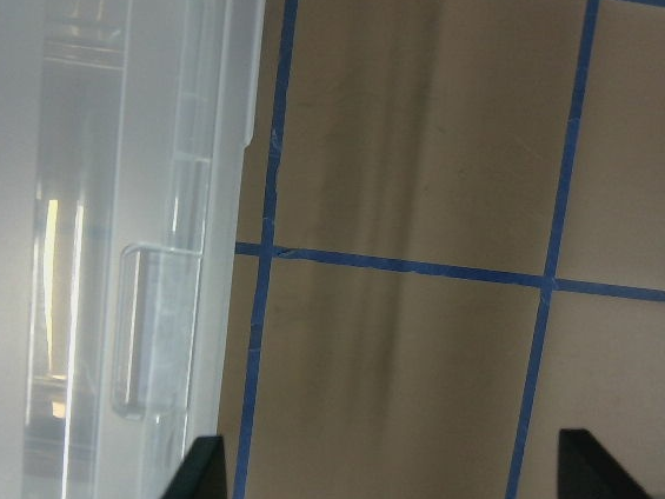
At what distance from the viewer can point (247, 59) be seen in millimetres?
258

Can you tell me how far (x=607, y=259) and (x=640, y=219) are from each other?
0.043m

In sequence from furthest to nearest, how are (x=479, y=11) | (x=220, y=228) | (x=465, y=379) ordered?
(x=465, y=379) → (x=479, y=11) → (x=220, y=228)

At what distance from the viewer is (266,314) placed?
1.482ft

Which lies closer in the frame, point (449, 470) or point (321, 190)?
point (321, 190)

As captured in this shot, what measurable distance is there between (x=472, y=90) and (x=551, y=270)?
0.163 meters

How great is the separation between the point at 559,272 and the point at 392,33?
238 mm

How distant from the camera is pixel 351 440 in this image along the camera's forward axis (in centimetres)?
46.9

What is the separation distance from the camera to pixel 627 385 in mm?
469

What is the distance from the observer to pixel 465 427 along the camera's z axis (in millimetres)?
471

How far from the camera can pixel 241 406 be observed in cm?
46.2

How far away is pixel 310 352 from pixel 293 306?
0.042m

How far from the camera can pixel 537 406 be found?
1.541 feet

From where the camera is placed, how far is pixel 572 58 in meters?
0.430

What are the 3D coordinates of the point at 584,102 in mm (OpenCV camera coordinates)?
(203, -118, 435)

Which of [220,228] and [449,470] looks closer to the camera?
[220,228]

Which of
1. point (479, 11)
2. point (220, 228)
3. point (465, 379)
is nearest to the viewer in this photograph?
point (220, 228)

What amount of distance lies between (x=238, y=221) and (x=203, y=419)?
7.26 inches

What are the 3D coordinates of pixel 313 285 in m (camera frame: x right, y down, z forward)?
(-0.015, 0.029, 0.450)

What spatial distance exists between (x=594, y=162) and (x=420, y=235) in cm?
15.5

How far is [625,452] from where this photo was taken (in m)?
0.478

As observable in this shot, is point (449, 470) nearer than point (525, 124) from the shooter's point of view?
No

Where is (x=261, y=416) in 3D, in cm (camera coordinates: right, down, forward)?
(-6.0, 14.1, 46.4)
